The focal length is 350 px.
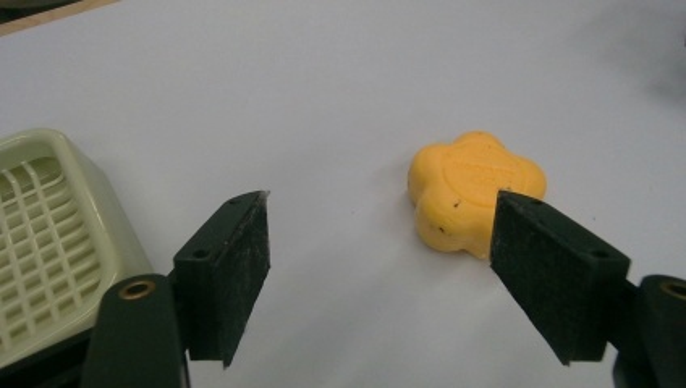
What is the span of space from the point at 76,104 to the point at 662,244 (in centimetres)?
36.4

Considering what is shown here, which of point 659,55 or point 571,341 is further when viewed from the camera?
point 659,55

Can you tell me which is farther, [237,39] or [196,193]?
[237,39]

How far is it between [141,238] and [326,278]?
0.324ft

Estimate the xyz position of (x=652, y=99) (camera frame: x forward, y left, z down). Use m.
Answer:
(0.244, -0.217, -0.067)

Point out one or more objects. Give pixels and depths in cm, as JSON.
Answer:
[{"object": "soap", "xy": [473, 188], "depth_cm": 15.8}, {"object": "dish", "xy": [44, 243], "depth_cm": 16.6}]

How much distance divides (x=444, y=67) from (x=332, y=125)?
0.339ft

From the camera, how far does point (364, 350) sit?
0.15 meters

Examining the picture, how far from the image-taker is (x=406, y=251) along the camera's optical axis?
0.18 meters

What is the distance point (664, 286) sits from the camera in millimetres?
63

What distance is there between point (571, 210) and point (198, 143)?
0.22 meters

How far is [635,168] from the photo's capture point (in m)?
0.21

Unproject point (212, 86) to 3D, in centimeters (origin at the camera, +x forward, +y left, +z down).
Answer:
(25.1, 9.4, -7.7)

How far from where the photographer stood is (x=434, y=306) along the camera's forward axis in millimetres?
161

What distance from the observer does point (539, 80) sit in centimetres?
25.6

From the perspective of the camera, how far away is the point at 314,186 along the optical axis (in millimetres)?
201

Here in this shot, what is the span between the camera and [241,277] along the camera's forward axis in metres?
0.08

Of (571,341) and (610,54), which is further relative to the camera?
(610,54)
